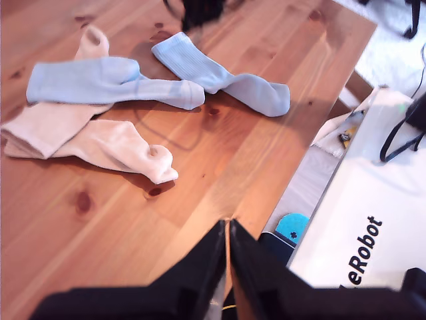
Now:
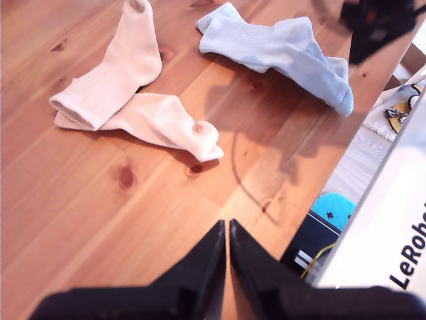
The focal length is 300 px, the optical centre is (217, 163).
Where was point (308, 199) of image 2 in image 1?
[263, 216]
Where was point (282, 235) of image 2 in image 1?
hidden
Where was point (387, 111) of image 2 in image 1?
[340, 135]
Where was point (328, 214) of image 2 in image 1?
[292, 234]
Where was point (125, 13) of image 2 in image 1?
[82, 45]
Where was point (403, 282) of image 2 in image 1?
hidden
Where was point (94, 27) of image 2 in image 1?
[54, 56]
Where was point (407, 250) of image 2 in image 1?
[354, 260]
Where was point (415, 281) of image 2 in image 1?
hidden
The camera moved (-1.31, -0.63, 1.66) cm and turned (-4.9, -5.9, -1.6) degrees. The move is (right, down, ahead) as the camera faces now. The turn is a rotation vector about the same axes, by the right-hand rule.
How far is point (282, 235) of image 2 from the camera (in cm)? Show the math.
Same point in image 1: hidden, so can't triangulate
Depth ≈ 35.2 cm
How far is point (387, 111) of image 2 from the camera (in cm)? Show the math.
Same point in image 1: (340, 135)
Lens distortion: small
With the camera's turn undone = (340, 135) rotated by (4.9, 5.9, 1.6) degrees = (381, 111)
Parallax in x = 381 - 387 = -6 px, too small to triangulate
Depth ≈ 129.8 cm
